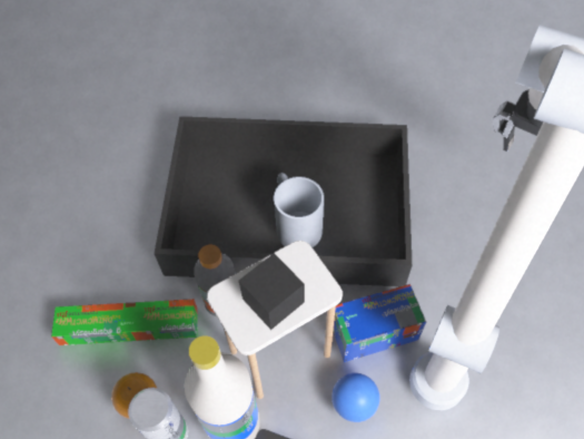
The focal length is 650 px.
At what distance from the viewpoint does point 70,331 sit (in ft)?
3.072

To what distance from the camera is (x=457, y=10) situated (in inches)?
51.82

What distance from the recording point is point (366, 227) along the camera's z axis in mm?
1057

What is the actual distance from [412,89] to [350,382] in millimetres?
594

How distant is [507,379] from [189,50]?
32.72 inches

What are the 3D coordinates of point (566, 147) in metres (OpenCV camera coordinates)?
(0.230, -0.060, 0.540)

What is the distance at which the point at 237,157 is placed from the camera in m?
1.133

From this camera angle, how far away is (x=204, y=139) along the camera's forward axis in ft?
3.698

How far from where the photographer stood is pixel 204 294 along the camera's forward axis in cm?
92.6

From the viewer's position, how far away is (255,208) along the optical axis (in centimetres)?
107.9

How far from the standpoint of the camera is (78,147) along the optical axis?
115.4cm

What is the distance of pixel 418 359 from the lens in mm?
912

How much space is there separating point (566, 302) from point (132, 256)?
0.682 metres

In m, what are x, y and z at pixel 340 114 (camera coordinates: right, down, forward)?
(0.089, -0.192, 1.183)

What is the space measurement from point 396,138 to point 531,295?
1.094ft

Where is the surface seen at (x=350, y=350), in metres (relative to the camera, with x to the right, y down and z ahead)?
(0.083, 0.184, 0.905)
